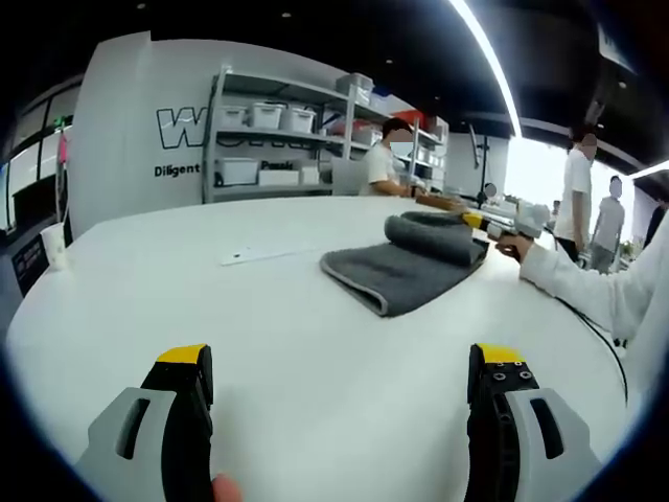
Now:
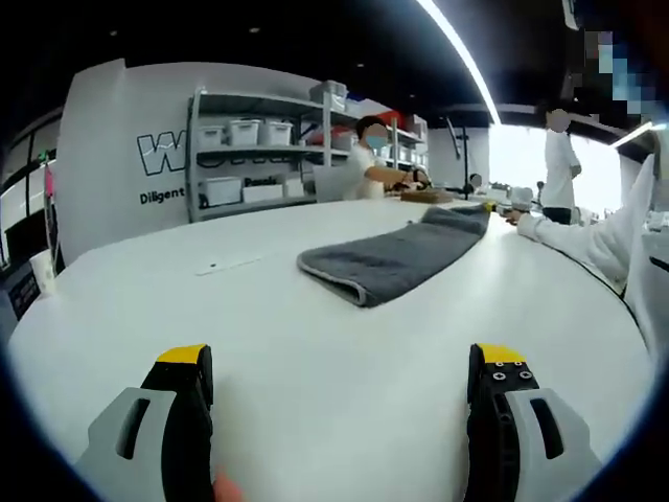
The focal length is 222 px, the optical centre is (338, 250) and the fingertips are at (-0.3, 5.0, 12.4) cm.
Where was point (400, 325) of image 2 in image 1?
[415, 338]
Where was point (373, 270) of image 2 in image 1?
[394, 281]
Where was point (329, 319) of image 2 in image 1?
[351, 326]
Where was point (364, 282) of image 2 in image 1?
[385, 293]
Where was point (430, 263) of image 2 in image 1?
[446, 278]
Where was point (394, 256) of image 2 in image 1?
[414, 269]
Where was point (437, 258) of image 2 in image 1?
[452, 274]
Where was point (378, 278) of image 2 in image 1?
[398, 290]
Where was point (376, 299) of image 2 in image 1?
[396, 310]
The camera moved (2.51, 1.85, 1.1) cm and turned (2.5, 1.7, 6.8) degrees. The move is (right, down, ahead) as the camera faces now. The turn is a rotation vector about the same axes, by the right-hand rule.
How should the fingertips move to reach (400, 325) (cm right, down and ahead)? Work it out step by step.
Same point in image 1: (415, 338)
Lens distortion: too large to triangulate
Depth ≈ 17.4 cm
Right of the camera ≈ 5.2 cm
Down from the camera ≈ 6.3 cm
From the fingertips = (right, down, depth) - fingertips = (5.2, 6.3, 17.4) - (-0.3, 5.0, 12.4) = (5.5, 1.3, 5.0) cm
Between the fingers? no
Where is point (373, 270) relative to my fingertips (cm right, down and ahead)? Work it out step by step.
Same point in image 1: (394, 281)
Lens distortion: too large to triangulate
Depth ≈ 26.8 cm
Right of the camera = (x - centre x) · depth / focal length = (373 - 338) · 26.8 / 222 = 4.2 cm
Down from the camera = (y - centre y) · depth / focal length = (270 - 250) · 26.8 / 222 = 2.4 cm
From the fingertips = (right, down, depth) - fingertips = (4.2, 2.4, 26.8) - (-0.3, 5.0, 12.4) = (4.5, -2.6, 14.4) cm
Between the fingers? no
